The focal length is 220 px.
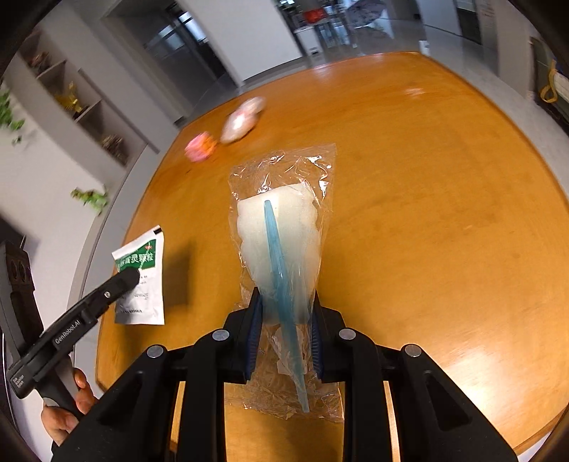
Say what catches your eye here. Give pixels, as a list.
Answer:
- clear bag (281, 227)

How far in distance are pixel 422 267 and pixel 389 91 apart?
0.303 metres

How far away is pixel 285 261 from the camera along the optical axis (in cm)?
10.6

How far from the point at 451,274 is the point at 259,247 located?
5.90 inches

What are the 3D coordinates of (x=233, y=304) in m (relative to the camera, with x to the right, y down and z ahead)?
(-0.050, 0.065, 0.205)

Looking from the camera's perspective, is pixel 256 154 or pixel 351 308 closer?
pixel 351 308

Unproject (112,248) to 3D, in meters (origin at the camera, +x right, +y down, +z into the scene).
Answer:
(-0.887, 0.050, 0.874)

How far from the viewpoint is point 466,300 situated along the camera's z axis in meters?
0.121

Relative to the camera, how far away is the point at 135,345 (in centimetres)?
23.5

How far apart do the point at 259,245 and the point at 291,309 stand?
0.118ft

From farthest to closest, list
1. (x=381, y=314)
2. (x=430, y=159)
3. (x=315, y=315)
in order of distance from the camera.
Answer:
(x=430, y=159), (x=381, y=314), (x=315, y=315)

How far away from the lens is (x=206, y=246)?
26.1cm

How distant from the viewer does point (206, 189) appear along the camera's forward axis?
324 millimetres

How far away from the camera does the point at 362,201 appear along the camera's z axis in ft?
0.656

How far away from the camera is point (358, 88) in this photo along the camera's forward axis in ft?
0.999

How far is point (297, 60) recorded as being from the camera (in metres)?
1.834

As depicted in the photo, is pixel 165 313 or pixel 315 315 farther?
pixel 165 313

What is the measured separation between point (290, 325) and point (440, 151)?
24.1cm
